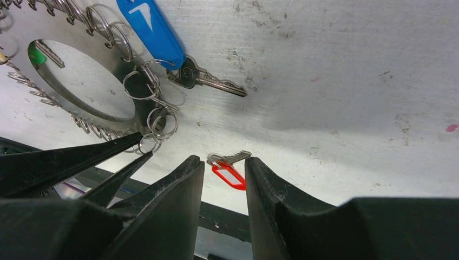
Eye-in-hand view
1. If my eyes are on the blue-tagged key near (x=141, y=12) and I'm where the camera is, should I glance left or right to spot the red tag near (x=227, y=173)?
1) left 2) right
2
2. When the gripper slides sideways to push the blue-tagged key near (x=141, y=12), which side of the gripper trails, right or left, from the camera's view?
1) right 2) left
1
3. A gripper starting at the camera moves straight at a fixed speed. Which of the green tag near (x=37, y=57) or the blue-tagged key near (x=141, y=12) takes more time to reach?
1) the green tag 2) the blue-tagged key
1
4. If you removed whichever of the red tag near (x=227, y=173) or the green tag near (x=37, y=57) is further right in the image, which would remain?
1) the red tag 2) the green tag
2
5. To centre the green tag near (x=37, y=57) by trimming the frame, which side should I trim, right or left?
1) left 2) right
2
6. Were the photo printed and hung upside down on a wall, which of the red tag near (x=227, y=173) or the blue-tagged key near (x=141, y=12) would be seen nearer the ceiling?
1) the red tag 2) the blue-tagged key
1
